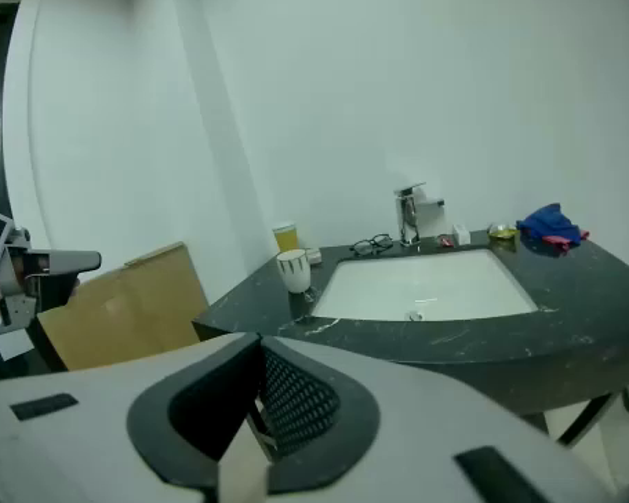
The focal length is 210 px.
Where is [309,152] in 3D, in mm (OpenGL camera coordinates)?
(-6, 351, -697)

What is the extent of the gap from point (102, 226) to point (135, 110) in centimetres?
54.0

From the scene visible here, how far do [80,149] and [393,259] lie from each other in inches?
43.66

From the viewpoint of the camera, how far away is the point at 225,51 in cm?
60.4

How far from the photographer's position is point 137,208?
0.599m

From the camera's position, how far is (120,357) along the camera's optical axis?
1.587 ft

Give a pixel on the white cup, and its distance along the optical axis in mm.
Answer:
(294, 269), 476 mm

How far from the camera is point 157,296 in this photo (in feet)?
2.119

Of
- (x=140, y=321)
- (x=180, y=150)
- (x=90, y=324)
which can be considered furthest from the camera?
(x=180, y=150)

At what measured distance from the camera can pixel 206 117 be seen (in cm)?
57.0

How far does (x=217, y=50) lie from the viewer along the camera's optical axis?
604 millimetres

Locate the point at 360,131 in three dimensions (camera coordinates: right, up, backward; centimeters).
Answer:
(16.5, 38.1, -62.4)

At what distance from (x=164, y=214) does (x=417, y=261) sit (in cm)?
93.6

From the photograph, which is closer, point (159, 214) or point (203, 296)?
point (159, 214)

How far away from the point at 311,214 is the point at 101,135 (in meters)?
0.879

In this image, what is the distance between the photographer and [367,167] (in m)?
0.661

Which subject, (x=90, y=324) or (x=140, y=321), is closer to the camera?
(x=90, y=324)

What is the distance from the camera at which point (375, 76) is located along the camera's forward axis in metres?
0.540
